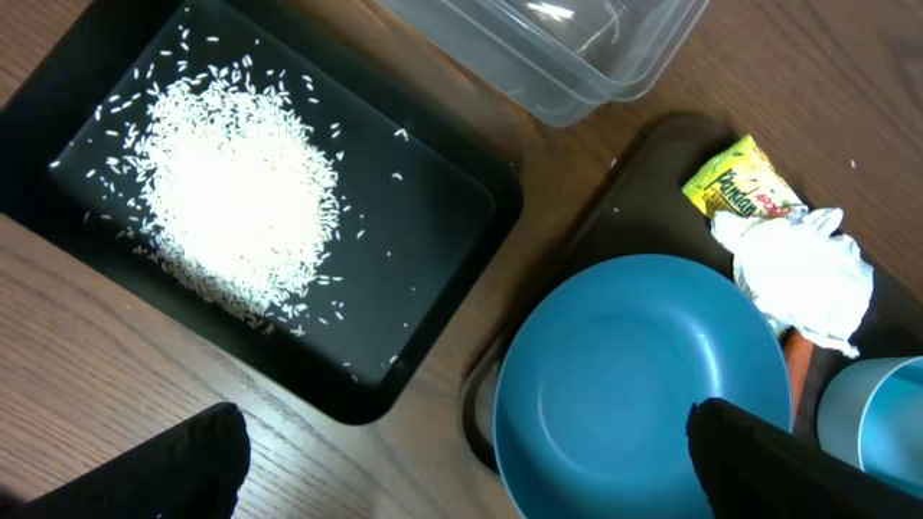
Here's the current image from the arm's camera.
Straight-line range from the fingertips to the dark blue plate at column 645, row 339: 27.9 cm.
The left/right gap between the gripper fingers and the black tray at column 437, row 216 measures 1.8 cm left.
